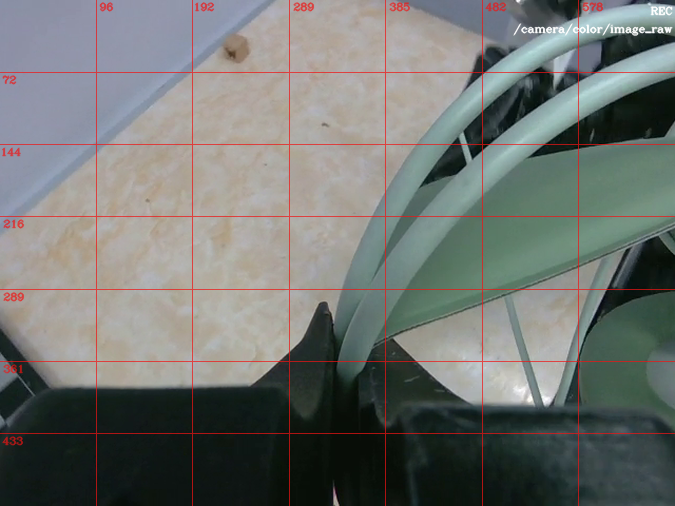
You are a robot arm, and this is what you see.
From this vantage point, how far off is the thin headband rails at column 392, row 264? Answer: Estimated at 3.5 inches.
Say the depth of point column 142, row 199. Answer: Roughly 25.5 inches.
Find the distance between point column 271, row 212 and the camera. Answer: It's about 24.7 inches away.
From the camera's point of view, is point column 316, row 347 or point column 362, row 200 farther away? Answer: Looks like point column 362, row 200.
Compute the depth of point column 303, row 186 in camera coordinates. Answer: 25.4 inches, roughly.
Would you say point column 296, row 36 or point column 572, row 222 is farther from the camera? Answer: Point column 296, row 36 is further.
